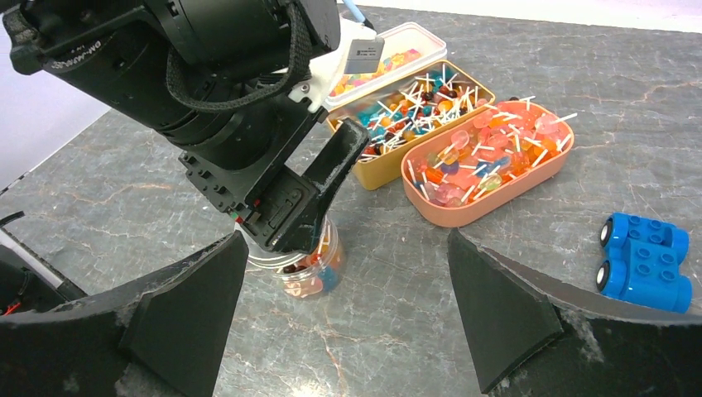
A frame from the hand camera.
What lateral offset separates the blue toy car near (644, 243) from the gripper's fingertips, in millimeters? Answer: 258 mm right
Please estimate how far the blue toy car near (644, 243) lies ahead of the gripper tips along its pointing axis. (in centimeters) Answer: 8.3 cm
